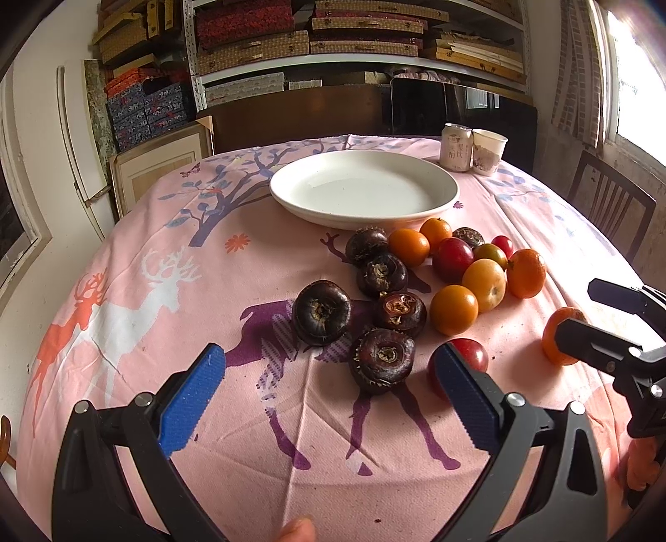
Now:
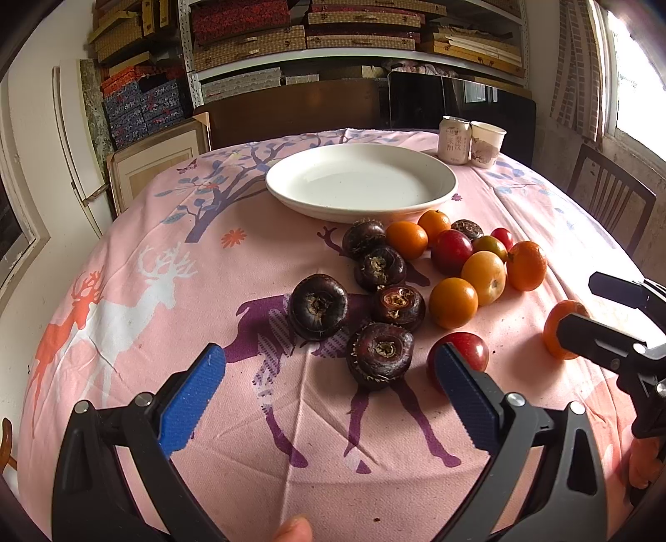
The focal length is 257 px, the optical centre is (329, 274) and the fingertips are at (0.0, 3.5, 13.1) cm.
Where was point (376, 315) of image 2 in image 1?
[379, 321]
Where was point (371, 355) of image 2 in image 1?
[373, 360]
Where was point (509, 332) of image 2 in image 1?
[508, 339]
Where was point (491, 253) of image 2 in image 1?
[492, 260]
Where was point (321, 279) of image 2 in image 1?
[324, 285]
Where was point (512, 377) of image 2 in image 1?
[511, 382]
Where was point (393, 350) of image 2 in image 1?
[395, 355]
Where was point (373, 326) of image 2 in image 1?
[375, 332]
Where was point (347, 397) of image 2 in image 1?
[350, 401]
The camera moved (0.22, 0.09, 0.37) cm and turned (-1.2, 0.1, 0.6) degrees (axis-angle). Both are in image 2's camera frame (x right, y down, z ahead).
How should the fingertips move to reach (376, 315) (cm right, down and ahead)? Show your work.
In image 1: (379, 321)
Lens distortion: small
Corrected for the turn = (379, 321) rotated by (1.2, -0.1, -0.6) degrees = (379, 315)
Shift in x = 379 - 376 = 3 px, too small to triangulate
Depth: about 17.5 cm
Right of the camera = (x - centre x) * depth / focal length = (376 - 329) * 17.5 / 257 = 3.2 cm
Down from the camera = (y - centre y) * depth / focal length = (315 - 274) * 17.5 / 257 = 2.8 cm
From the fingertips = (right, down, depth) - fingertips = (3.2, 2.8, 17.5) - (0.0, 3.5, 13.1) = (3.2, -0.7, 4.4) cm
Between the fingers? no
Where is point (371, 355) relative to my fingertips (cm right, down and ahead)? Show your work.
In image 1: (373, 360)
Lens distortion: small
Corrected for the turn = (373, 360) rotated by (1.2, -0.1, -0.6) degrees = (373, 354)
Shift in x = 373 - 371 = 2 px, too small to triangulate
Depth: about 14.6 cm
Right of the camera: about 2.5 cm
Down from the camera: about 4.8 cm
From the fingertips = (right, down, depth) - fingertips = (2.5, 4.8, 14.6) - (0.0, 3.5, 13.1) = (2.5, 1.3, 1.5) cm
Between the fingers? maybe
